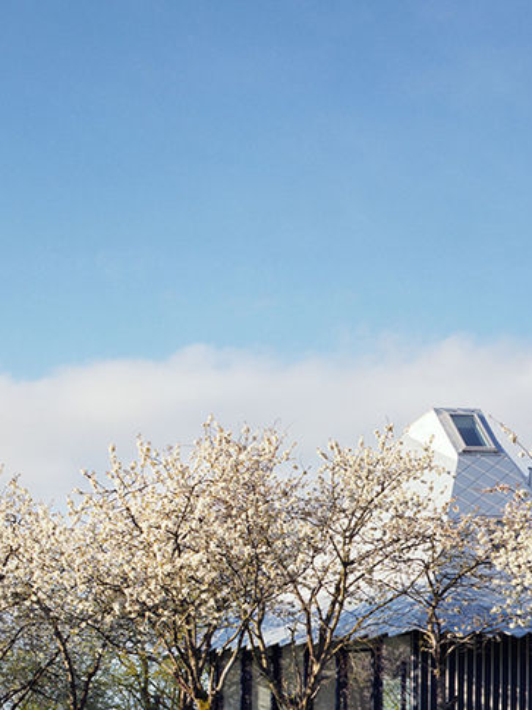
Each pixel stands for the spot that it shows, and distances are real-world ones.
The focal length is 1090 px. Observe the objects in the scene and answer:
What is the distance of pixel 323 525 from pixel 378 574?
151 centimetres

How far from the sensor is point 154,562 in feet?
66.9

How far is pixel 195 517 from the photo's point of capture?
21165 millimetres

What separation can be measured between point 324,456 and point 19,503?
7.32 metres

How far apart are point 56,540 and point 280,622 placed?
20.2 feet

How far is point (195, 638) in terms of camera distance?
2235 cm

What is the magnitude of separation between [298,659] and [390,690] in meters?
2.65

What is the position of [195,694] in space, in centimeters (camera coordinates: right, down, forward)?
(-133, 615, 2019)

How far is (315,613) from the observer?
25.2 metres

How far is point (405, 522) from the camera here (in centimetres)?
2246

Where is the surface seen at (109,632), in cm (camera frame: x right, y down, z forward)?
(-369, 643, 2551)

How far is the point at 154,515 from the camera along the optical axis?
2107 centimetres

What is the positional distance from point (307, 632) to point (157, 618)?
4544mm

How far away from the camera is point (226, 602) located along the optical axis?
841 inches

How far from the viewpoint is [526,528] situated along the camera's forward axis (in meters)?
22.1

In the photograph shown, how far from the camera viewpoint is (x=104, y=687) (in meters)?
32.8

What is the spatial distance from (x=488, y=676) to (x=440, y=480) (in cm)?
482

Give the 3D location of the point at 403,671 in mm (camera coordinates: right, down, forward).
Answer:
(2970, 6932, 24905)
